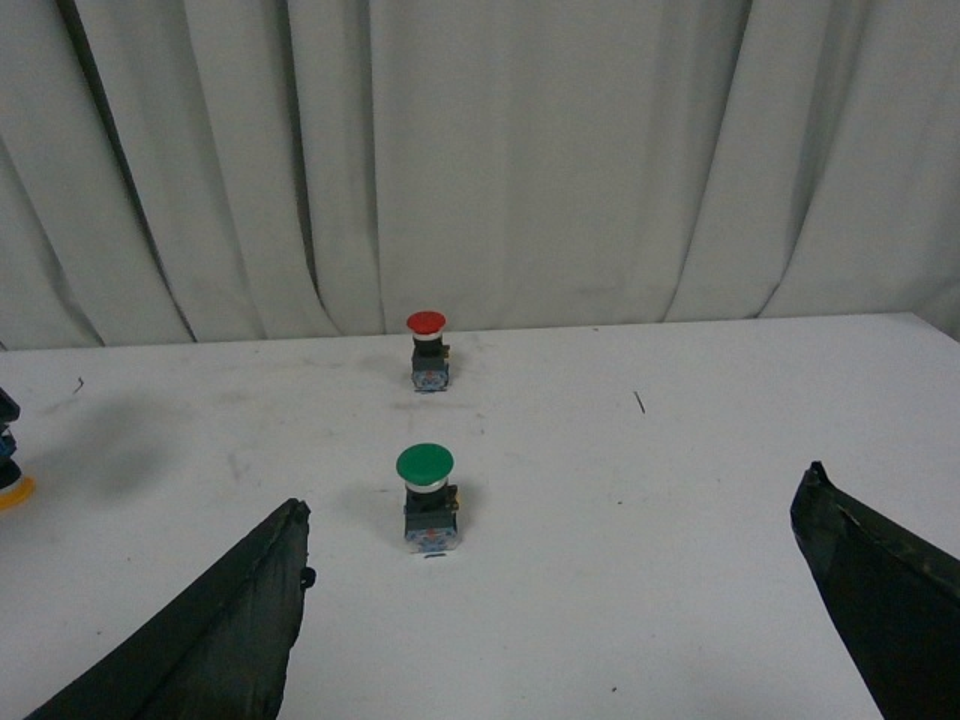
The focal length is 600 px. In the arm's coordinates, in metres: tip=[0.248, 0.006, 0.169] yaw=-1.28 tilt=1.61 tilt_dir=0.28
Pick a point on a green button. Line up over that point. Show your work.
Green button: pixel (426, 495)
Spot straight below the gripper: below the image
Error right in the image ≈ -0.050 m
Error up in the image ≈ 0.231 m
Image right, in the arm's axes = (cos(yaw), sin(yaw)) = (cos(-1.28), sin(-1.28)) = (0.287, -0.958)
Image up, in the arm's axes = (-sin(yaw), cos(yaw)) = (0.958, 0.287)
Move = error right × image right + error up × image up = -0.050 × (0.287, -0.958) + 0.231 × (0.958, 0.287) = (0.207, 0.114) m
New position = tip + move = (0.248, 0.006) + (0.207, 0.114) = (0.455, 0.120) m
Distance to move = √(0.207² + 0.114²) = 0.236 m
Already lined up (within 0.02 m)? 0.236 ≥ 0.02, so no
